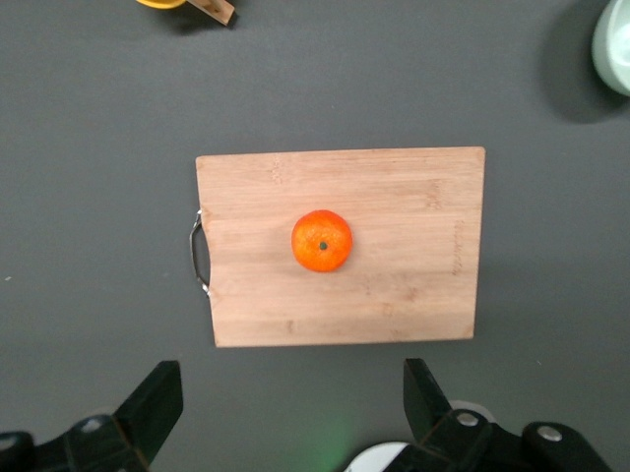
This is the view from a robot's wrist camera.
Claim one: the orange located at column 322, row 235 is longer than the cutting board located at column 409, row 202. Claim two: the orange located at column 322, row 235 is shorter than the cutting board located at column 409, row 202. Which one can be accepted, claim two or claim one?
Claim two

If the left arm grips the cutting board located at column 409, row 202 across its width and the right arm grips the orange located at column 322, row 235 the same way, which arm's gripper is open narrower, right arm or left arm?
Right arm

